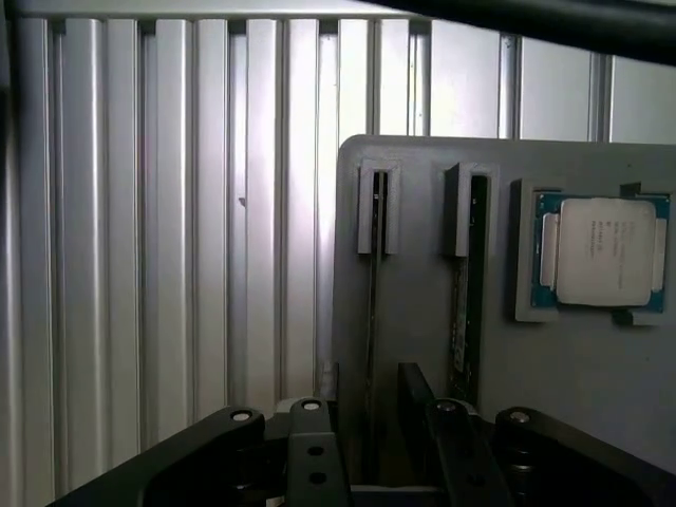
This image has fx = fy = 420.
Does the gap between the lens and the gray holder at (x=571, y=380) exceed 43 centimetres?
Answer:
No.
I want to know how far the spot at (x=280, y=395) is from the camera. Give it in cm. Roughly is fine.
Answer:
19 centimetres.
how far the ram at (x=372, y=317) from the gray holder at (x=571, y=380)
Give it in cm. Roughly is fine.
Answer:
9 centimetres.
